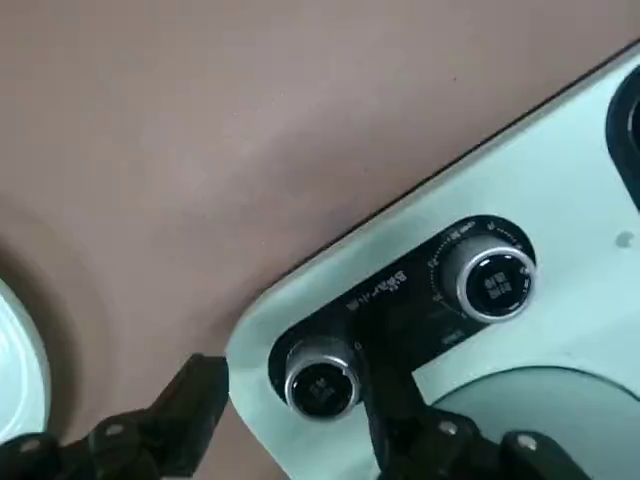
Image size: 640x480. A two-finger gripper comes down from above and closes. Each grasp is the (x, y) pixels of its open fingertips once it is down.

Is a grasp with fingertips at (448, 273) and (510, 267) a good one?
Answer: No

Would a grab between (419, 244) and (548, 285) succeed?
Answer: Yes

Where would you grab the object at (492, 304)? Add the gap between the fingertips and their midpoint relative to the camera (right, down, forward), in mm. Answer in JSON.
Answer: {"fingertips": [[436, 324], [522, 222]], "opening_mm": 57, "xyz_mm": [67, 13, 167]}

